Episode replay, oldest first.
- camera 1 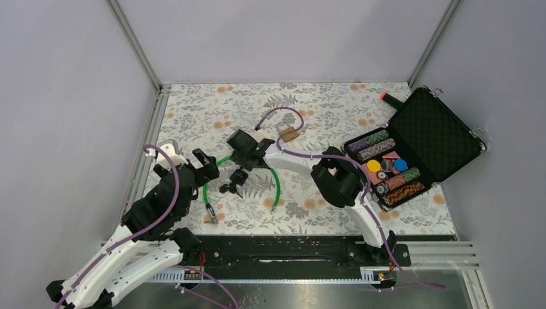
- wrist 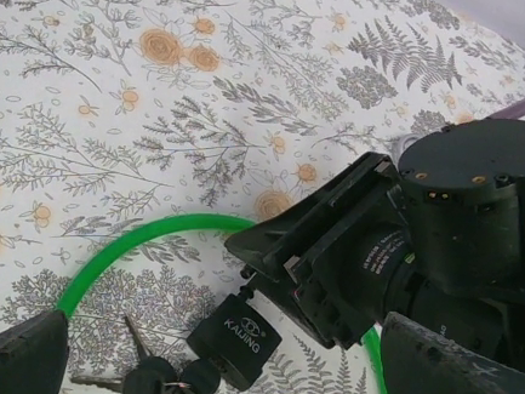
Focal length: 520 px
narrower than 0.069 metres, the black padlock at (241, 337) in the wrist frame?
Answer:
yes
